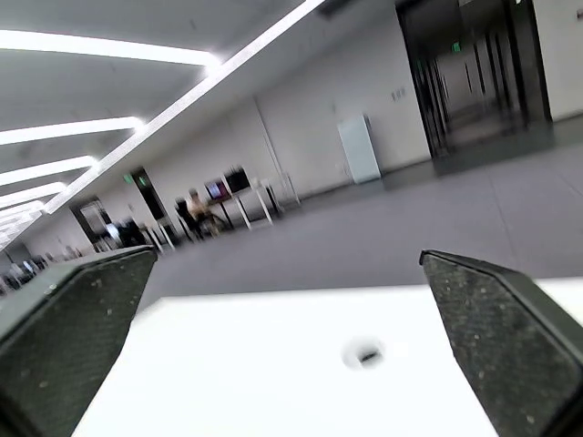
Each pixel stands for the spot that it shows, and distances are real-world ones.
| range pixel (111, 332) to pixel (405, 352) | 310 millimeters |
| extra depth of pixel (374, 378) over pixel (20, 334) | 245 millimeters |
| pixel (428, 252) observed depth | 92 millimeters |
